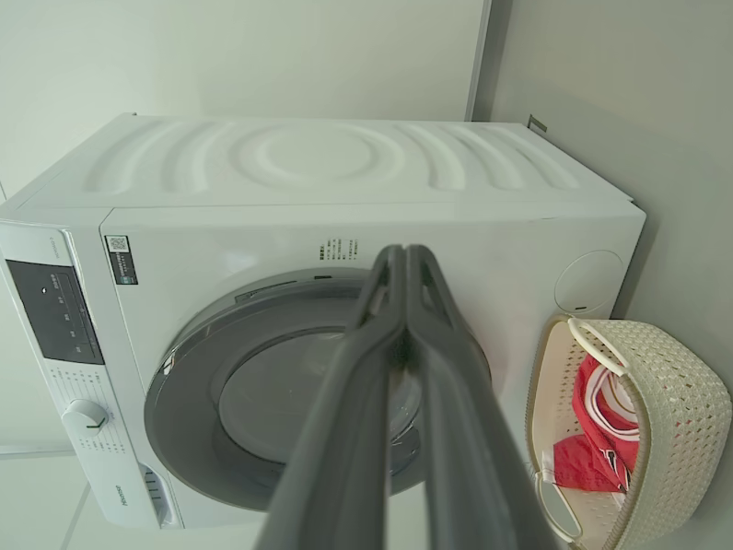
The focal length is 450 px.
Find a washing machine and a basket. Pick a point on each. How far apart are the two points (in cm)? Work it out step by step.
Washing machine: at (187, 244), depth: about 52.0 cm
Basket: at (599, 520), depth: about 56.5 cm
Difference across the image: about 61.6 cm
Depth difference = 56.5 - 52.0 = 4.5 cm
Distance = sqrt(difference across the image^2 + depth difference^2) = sqrt(61.6^2 + 4.5^2) = 61.8 cm
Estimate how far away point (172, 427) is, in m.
0.605
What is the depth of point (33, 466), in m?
1.347
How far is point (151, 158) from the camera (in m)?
0.670
